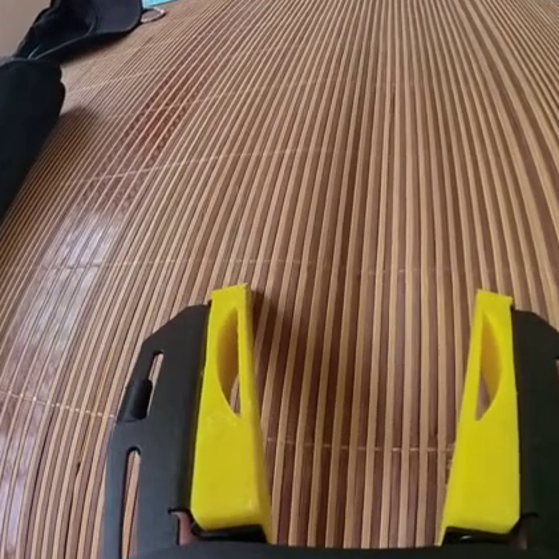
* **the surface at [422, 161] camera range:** 29 centimeters
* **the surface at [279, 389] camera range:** 20 centimeters
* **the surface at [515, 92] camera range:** 33 centimeters
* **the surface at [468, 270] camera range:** 22 centimeters
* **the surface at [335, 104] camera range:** 35 centimeters
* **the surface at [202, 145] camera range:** 36 centimeters
